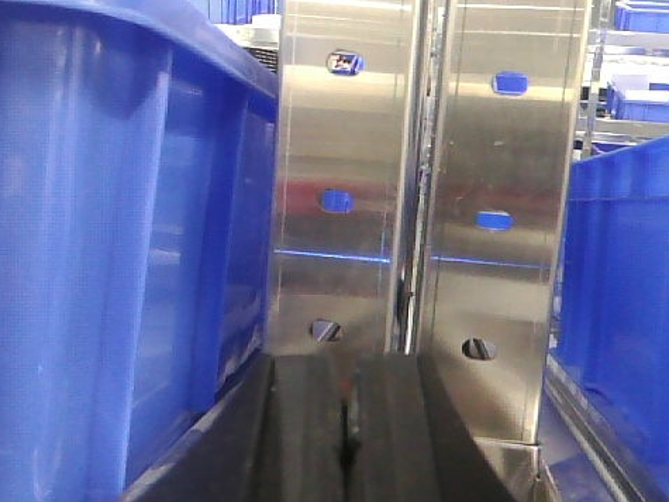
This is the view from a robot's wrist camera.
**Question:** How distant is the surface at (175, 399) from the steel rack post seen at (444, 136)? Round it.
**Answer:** 15 centimetres

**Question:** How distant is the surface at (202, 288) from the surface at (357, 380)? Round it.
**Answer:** 20 centimetres

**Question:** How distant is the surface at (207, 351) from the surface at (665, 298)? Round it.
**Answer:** 20 centimetres

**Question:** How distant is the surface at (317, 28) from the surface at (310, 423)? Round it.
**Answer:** 18 centimetres

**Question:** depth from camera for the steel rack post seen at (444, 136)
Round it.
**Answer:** 25 centimetres

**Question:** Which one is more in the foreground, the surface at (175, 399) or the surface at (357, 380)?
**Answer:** The surface at (357, 380)

